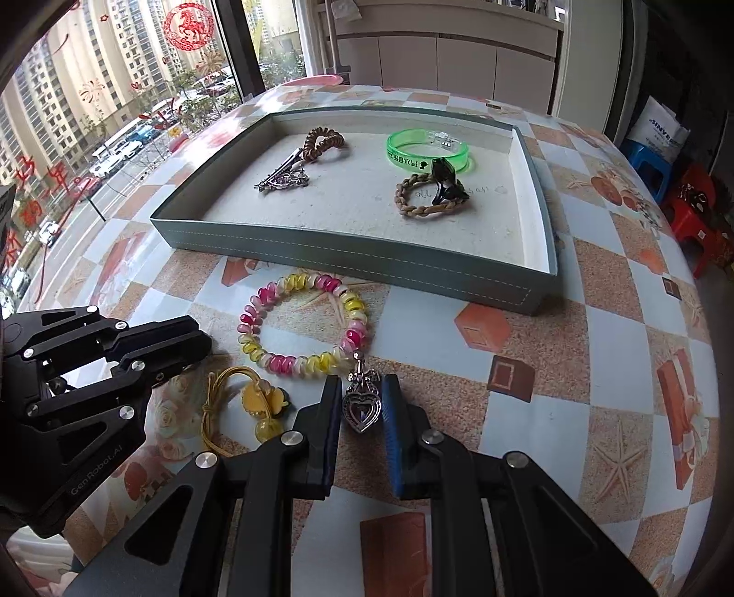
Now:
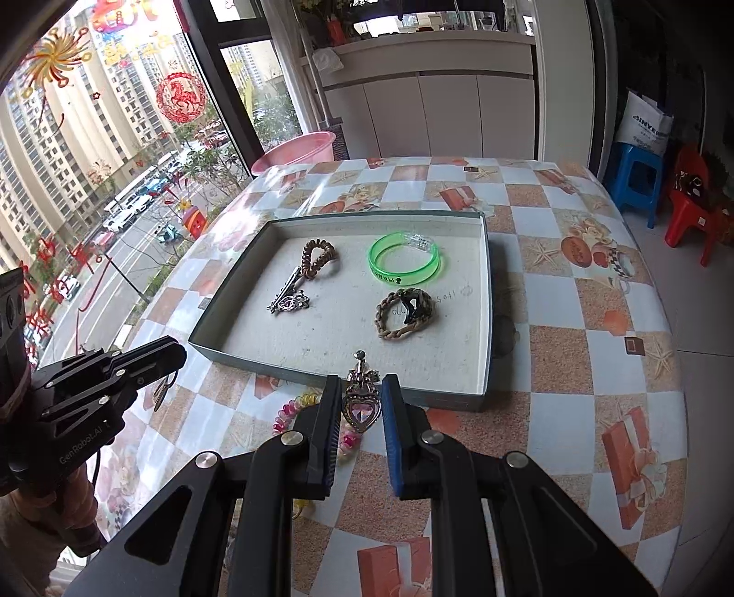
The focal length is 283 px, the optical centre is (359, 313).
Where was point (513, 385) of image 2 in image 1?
[566, 292]
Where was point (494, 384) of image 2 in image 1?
[545, 287]
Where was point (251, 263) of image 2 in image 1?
[242, 151]
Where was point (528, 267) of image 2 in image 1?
[562, 188]
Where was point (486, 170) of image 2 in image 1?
[509, 110]
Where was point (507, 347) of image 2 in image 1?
hidden
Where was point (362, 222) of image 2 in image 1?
[377, 118]
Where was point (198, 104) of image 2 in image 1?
[206, 34]
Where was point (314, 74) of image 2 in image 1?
[329, 21]
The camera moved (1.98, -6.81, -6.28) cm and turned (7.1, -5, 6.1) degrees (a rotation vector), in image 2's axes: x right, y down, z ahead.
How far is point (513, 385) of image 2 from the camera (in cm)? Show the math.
Same point in image 1: (566, 292)
Lens distortion: too large to triangulate
Depth by eye ≈ 19.8 cm
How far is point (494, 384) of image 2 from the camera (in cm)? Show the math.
Same point in image 1: (545, 287)
Lens distortion: too large to triangulate
Depth by eye ≈ 20.3 cm
